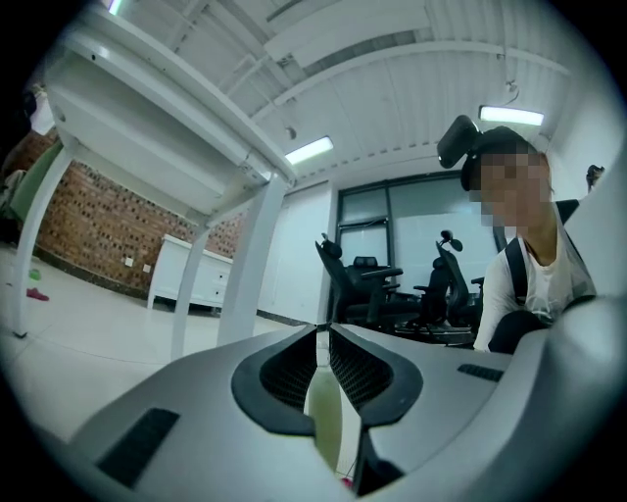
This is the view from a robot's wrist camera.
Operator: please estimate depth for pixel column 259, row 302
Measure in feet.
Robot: 8.5
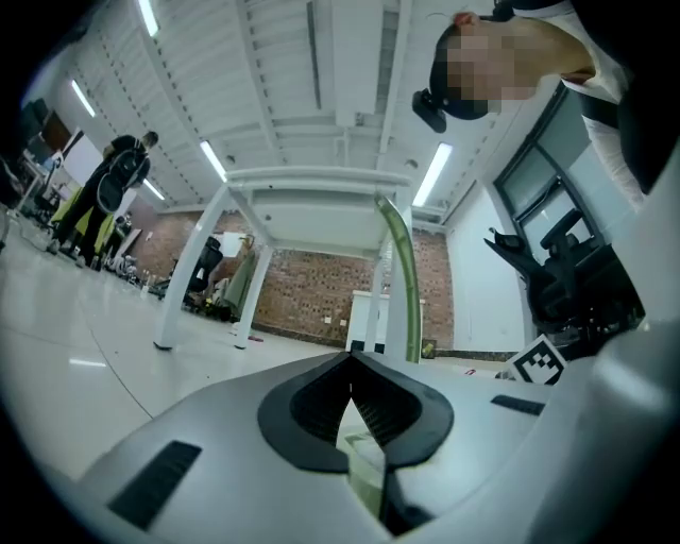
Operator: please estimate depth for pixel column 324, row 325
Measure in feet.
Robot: 7.7
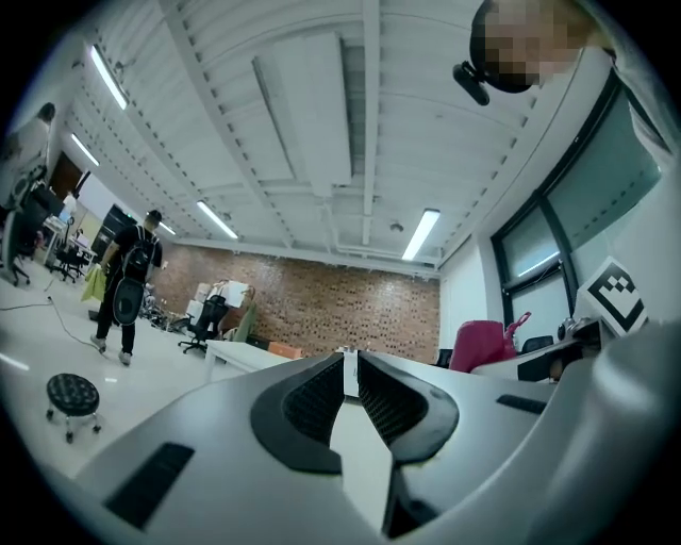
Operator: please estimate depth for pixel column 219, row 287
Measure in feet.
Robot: 9.1
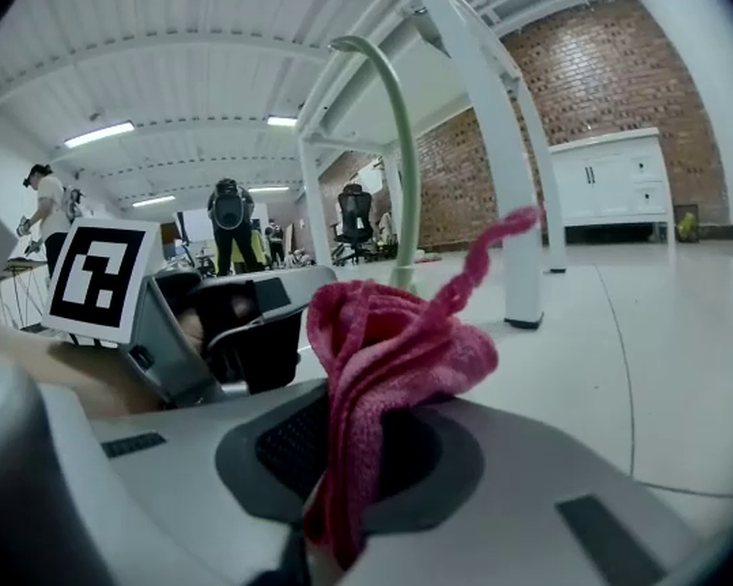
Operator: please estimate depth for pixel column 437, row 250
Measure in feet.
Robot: 8.9
